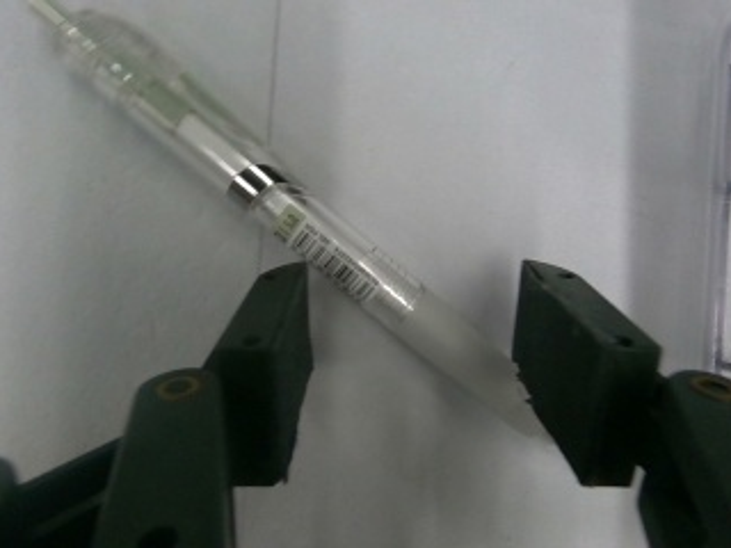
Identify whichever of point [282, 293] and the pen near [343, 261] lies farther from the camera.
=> The pen near [343, 261]
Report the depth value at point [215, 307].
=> 0.109 metres
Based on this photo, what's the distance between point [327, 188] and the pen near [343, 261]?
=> 0.018 metres
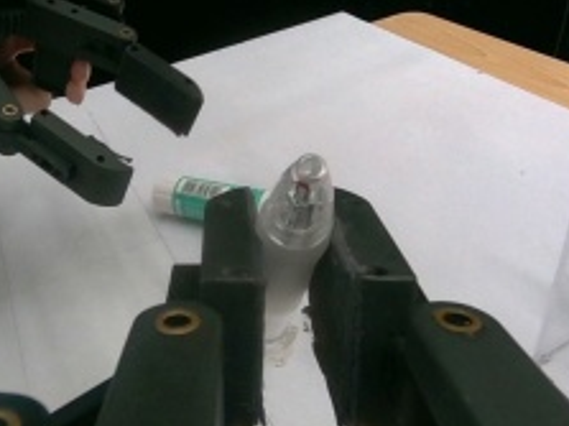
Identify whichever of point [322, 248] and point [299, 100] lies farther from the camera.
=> Point [299, 100]
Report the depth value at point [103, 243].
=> 0.331 metres
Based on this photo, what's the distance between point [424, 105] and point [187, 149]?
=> 0.183 metres
